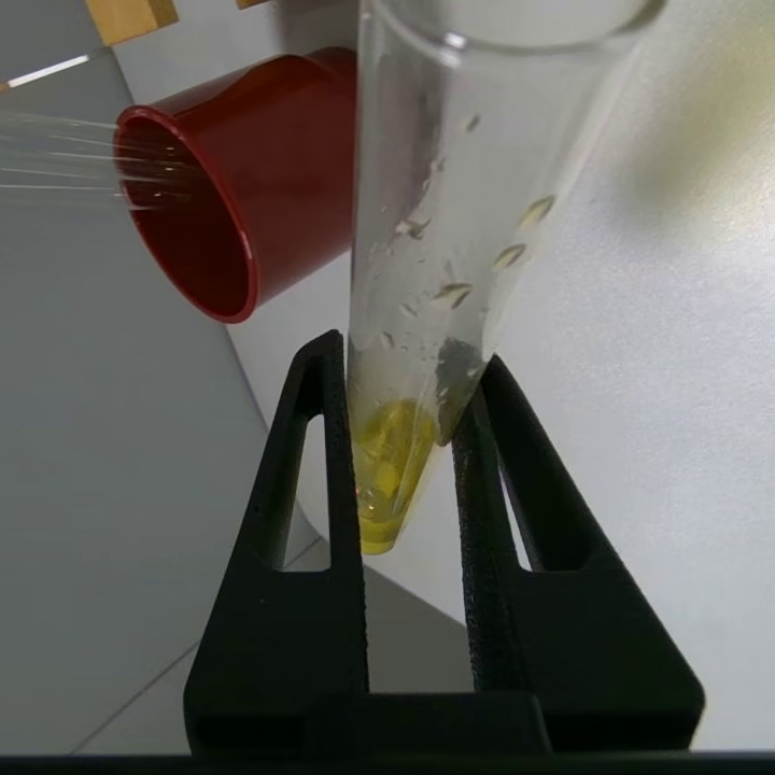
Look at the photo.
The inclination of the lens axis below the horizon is 31°.
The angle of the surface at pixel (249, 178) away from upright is 7°.
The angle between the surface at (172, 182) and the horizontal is 69°.
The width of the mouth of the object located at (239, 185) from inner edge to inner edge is 7.3 centimeters.
